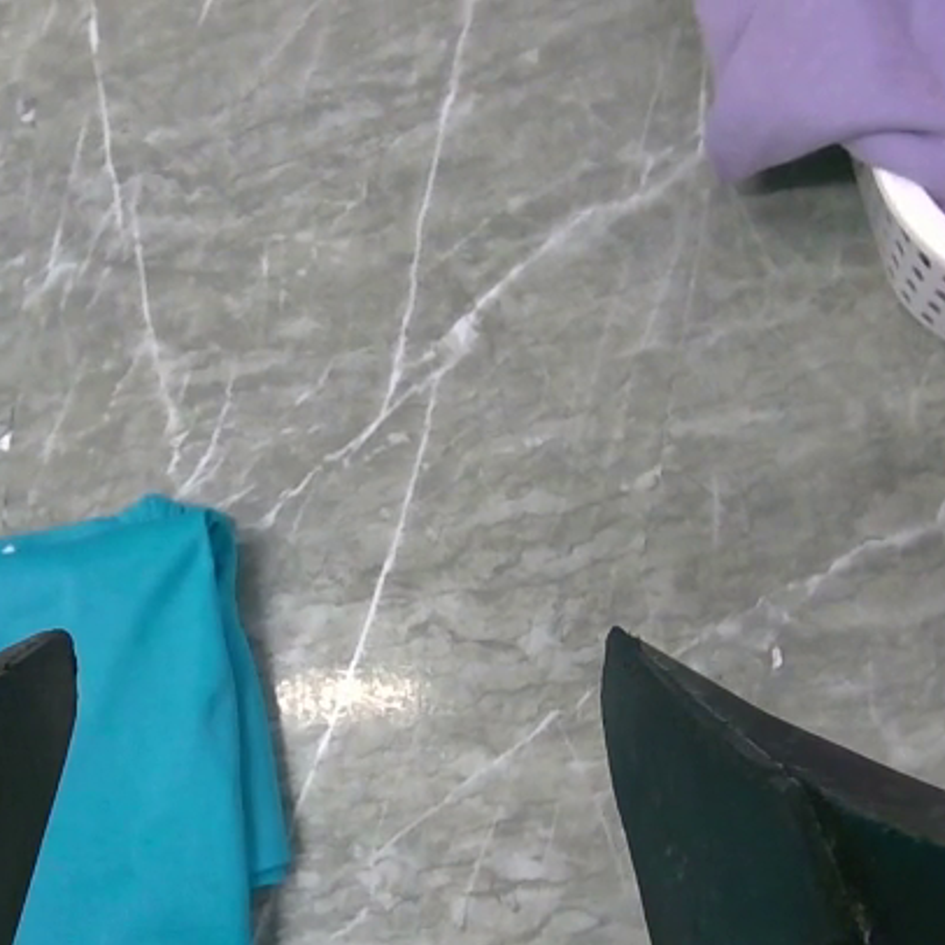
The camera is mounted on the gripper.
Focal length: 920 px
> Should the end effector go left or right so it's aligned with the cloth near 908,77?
Right.
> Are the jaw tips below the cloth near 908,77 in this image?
Yes.
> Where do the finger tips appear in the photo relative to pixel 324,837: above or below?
Above.
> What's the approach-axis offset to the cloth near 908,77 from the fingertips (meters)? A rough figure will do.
0.21 m.
